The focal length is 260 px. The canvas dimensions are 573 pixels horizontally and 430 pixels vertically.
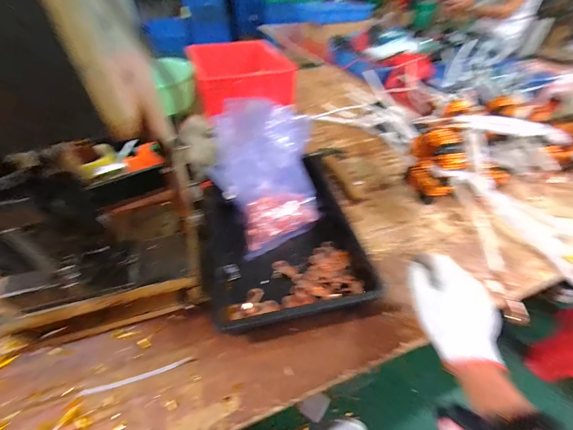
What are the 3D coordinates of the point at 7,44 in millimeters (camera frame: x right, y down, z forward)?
(-206, -126, 191)

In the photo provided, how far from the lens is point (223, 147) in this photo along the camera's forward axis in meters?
0.525

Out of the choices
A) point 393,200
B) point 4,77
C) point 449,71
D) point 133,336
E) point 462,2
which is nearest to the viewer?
point 4,77

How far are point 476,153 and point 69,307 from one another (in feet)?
2.623

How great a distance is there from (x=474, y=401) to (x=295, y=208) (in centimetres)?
35.5

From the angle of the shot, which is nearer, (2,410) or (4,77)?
(4,77)

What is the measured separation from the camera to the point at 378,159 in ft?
2.327

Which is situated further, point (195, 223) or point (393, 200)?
point (393, 200)

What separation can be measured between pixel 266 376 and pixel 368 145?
64.3cm

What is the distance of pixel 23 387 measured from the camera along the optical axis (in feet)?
1.107

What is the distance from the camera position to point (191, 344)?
0.377 metres

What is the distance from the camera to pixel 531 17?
6.069 ft

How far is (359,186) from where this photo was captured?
62.5 cm

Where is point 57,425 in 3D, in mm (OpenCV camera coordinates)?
(-271, 250, 307)

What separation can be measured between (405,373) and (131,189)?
1.073 metres

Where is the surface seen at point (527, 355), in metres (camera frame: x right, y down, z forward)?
(1.006, 0.587, 1.081)

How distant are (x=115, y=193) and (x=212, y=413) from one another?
480mm

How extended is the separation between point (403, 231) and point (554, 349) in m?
1.025

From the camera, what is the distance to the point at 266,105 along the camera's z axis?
511 mm

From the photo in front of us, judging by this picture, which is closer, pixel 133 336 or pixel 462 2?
pixel 133 336

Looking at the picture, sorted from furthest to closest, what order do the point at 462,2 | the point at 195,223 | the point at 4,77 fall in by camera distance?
the point at 462,2
the point at 195,223
the point at 4,77

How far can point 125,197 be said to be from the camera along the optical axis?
23.76 inches

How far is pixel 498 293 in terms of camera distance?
43.8cm
